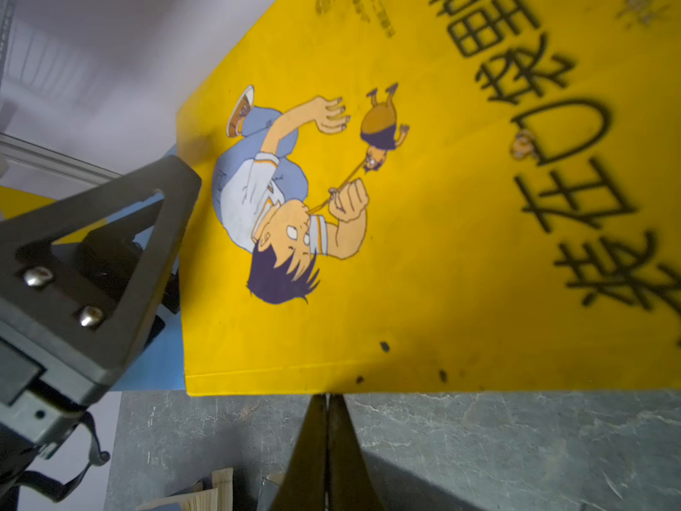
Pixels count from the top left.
Looking through the camera, the point at (451, 411) is about 0.223 meters away.
From the lens, the point at (441, 386) is about 0.070 meters away.
The point at (290, 110) is at a depth of 0.111 meters.
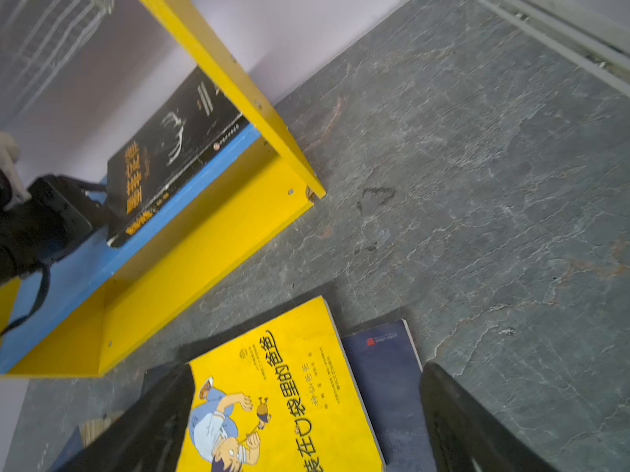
Looking through the camera, the point at (419, 211) is about 0.299 meters away.
From the lens, the point at (27, 258) is about 0.233 meters away.
The point at (358, 67) is at a depth of 0.432 meters.
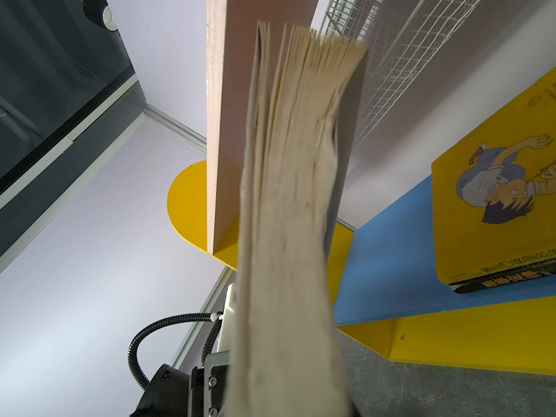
Looking through the camera, the point at (351, 351) is about 0.595 meters away.
From the lens, the point at (456, 157) is about 0.239 meters away.
The point at (13, 326) is at a depth of 0.666 meters.
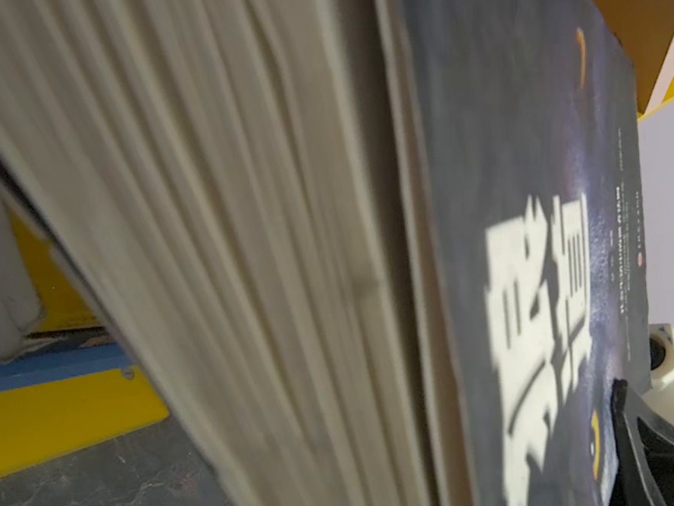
Looking through the camera, the point at (367, 70) is about 0.058 meters away.
From the lens, the point at (22, 407) is about 0.353 meters away.
The point at (255, 159) is at a depth of 0.059 meters.
